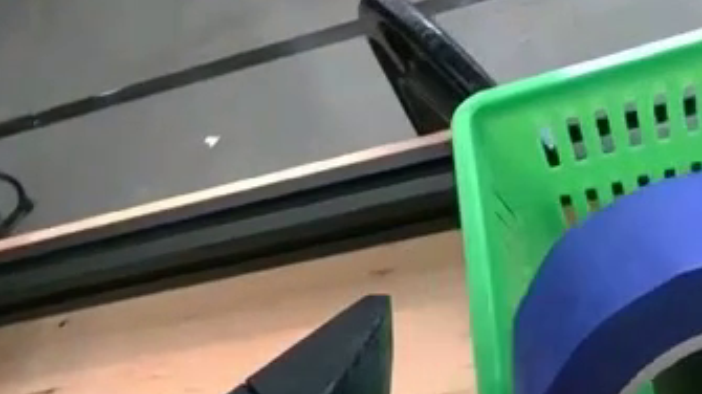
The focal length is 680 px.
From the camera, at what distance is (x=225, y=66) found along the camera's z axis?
6.390 ft

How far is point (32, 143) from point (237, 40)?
0.657 metres

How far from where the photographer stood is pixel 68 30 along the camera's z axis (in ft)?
8.069

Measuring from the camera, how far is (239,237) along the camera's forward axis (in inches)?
9.47

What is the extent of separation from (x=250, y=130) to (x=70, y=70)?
866 mm

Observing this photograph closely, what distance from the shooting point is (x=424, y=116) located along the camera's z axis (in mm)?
248

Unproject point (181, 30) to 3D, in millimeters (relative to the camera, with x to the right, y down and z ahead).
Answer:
(-494, -498, 2147)

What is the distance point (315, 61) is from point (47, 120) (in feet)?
2.856

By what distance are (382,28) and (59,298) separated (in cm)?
15.4

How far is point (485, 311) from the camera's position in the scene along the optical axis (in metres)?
0.132

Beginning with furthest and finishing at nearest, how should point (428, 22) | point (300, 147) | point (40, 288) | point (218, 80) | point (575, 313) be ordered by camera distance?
1. point (218, 80)
2. point (300, 147)
3. point (40, 288)
4. point (428, 22)
5. point (575, 313)

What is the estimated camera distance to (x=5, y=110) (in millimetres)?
2293

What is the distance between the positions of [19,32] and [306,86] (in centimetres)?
137.8

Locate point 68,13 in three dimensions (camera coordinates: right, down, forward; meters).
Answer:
(-0.959, -0.633, 2.539)

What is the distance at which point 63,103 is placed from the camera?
2.163 metres

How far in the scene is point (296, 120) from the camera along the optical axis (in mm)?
1670

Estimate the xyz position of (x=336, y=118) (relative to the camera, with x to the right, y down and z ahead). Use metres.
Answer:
(-0.027, -0.183, 1.616)

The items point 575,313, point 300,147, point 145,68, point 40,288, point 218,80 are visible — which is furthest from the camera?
point 145,68

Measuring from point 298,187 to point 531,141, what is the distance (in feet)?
0.304

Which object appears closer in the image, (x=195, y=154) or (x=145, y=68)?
(x=195, y=154)

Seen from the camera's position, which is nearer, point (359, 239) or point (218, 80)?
point (359, 239)

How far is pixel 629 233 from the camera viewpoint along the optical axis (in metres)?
0.087

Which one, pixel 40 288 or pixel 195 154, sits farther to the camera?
pixel 195 154
